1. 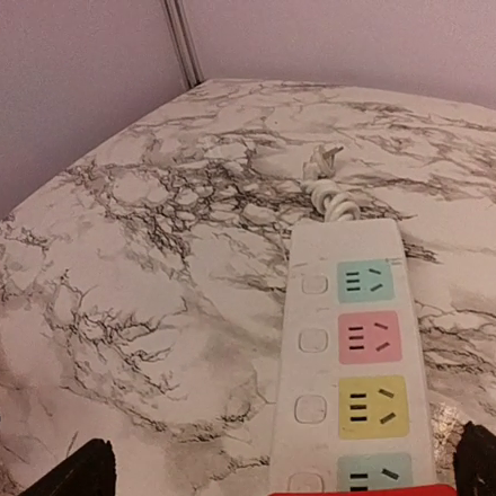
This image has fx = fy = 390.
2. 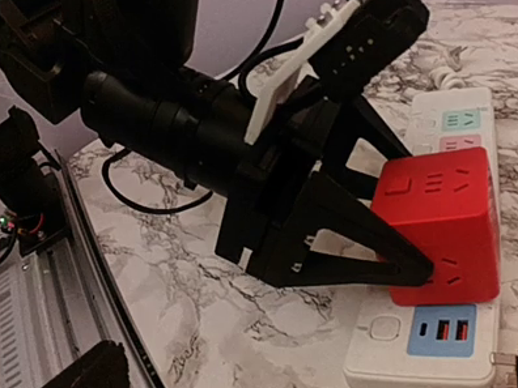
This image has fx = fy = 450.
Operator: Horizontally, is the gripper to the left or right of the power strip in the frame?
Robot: left
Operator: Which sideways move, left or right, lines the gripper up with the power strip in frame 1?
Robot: right
